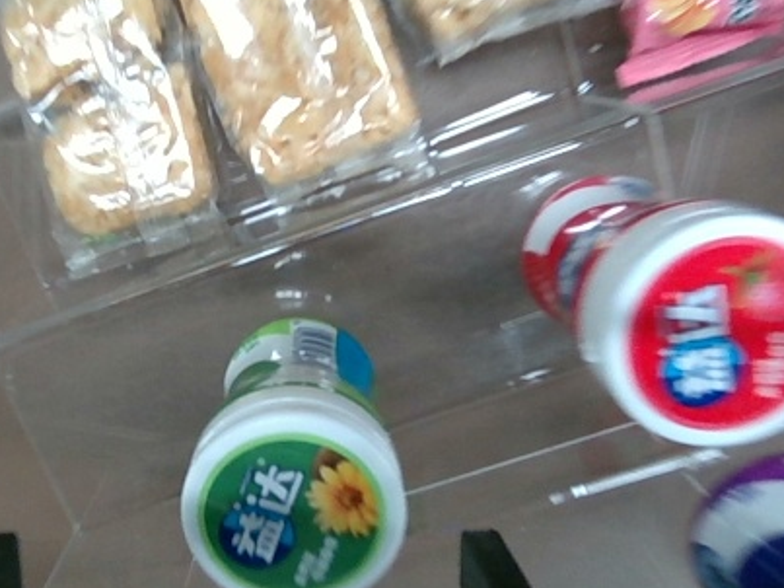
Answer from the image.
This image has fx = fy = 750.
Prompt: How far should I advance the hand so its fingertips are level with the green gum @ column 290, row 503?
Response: 25 millimeters

